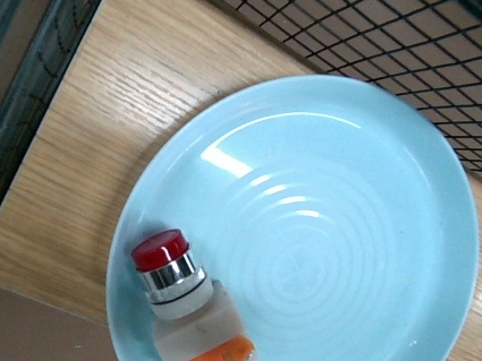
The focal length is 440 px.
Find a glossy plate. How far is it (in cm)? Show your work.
Pixel: (331, 265)
Endpoints: (119, 360), (464, 172)
Span in the image = sqrt((464 - 119)^2 + (360 - 172)^2) = 393 px
Actual span ≈ 18.3 cm
Depth = focal length * actual span / span in the image = 440 * 18.3 / 393 = 20.5 cm
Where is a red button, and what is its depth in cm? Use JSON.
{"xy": [191, 316], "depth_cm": 18.2}
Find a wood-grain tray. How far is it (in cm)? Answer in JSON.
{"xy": [82, 153], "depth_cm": 18.7}
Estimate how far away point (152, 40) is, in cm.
18.6
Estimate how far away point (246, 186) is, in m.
0.204
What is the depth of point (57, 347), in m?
0.363
